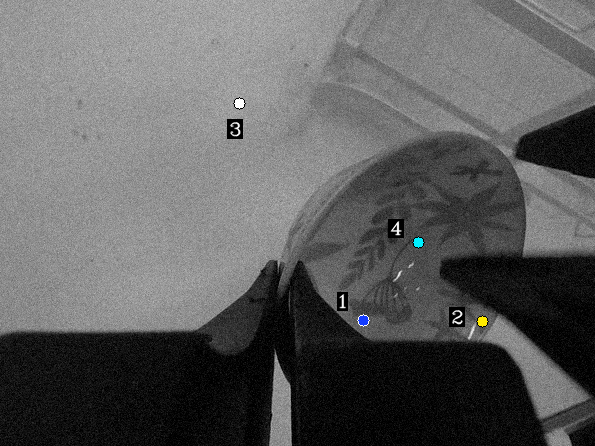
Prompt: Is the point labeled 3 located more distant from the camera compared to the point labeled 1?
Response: Yes.

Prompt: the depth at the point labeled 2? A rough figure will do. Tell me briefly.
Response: 168 mm from the camera.

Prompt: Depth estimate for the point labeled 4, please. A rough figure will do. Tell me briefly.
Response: That's 176 mm.

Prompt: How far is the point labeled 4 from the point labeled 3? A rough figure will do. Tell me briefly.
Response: Roughly 311 mm.

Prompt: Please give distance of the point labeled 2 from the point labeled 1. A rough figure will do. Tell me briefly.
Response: Estimated: 55 mm.

